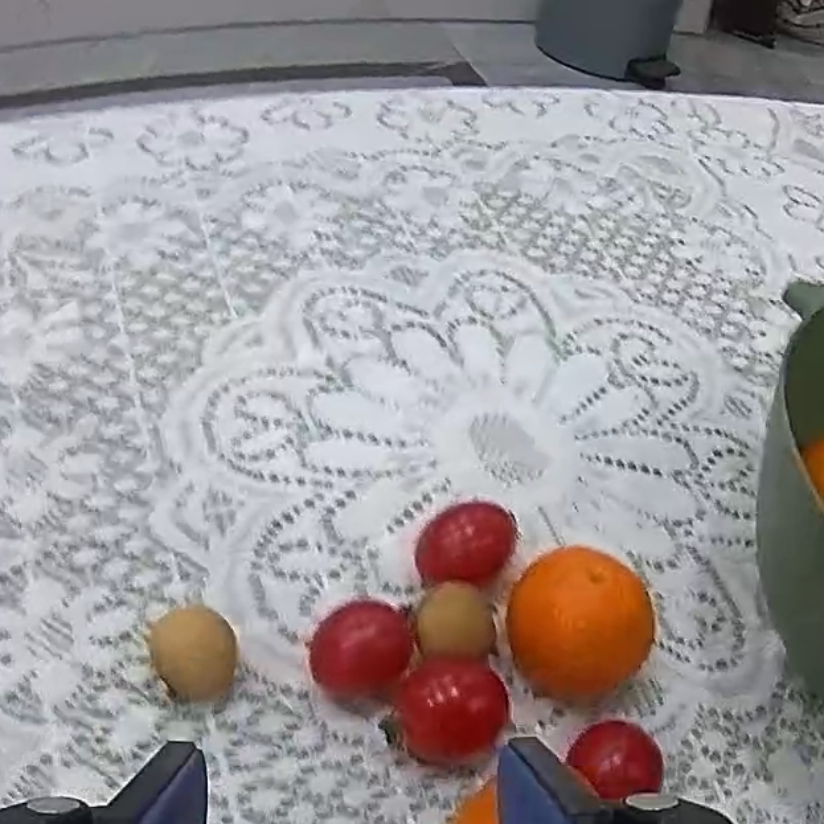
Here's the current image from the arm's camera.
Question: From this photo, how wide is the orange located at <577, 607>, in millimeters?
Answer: I'd put it at 46 mm.

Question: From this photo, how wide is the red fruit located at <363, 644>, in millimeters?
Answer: I'd put it at 31 mm.

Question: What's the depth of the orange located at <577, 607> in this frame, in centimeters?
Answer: That's 28.2 cm.

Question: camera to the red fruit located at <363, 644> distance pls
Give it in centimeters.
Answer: It's 28.3 cm away.

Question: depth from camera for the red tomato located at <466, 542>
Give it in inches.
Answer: I'd estimate 12.1 in.

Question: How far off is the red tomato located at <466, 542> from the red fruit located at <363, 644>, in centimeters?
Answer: Estimated: 5.0 cm.

